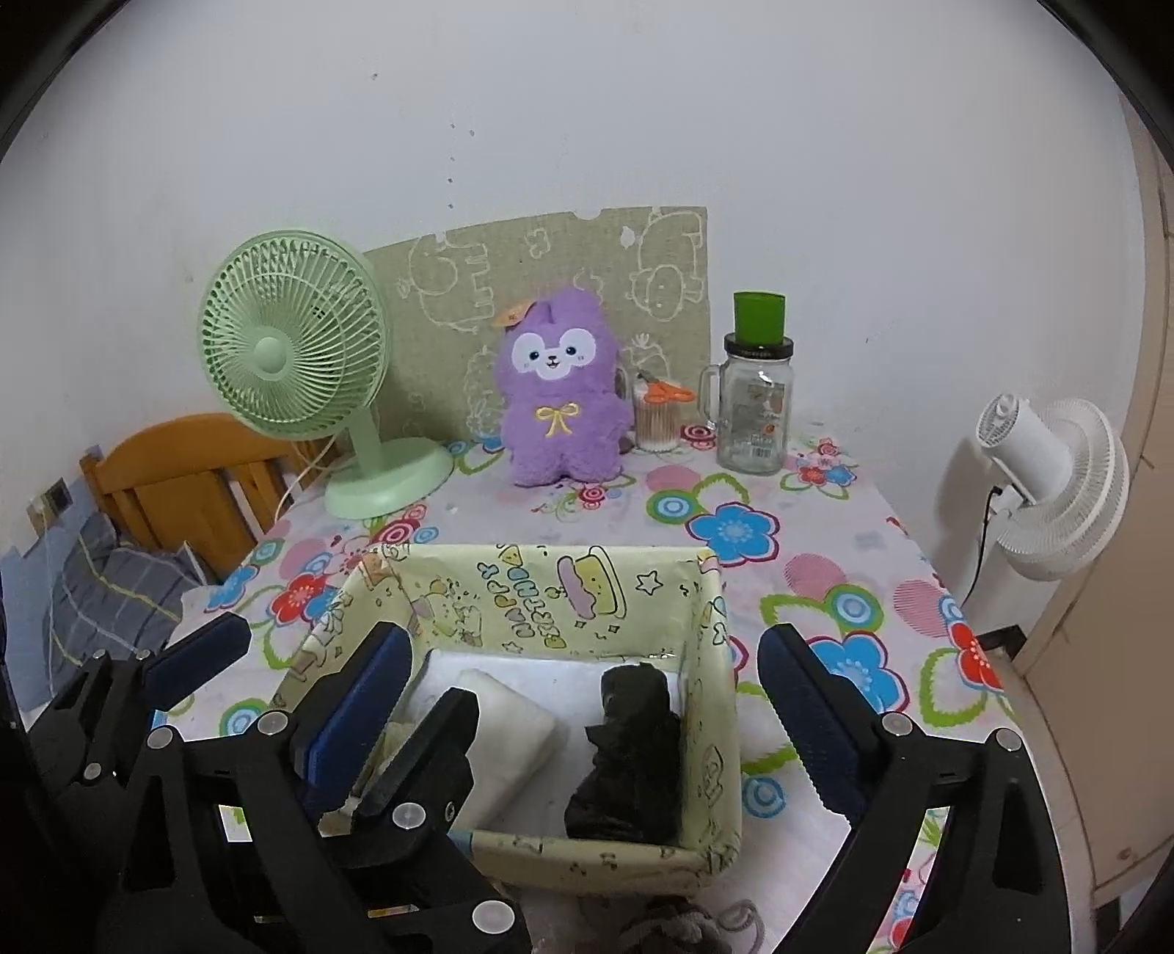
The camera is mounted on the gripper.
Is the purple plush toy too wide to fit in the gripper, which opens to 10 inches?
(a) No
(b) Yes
(a) No
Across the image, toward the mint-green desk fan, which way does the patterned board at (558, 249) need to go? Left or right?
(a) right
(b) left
(b) left
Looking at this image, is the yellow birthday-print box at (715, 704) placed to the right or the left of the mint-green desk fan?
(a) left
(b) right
(b) right
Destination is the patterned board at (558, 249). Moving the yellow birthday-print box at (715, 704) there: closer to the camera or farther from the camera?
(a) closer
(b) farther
(b) farther
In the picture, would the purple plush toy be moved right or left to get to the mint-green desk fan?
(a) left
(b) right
(a) left
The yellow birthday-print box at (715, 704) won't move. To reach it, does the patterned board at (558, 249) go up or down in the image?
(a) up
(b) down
(b) down
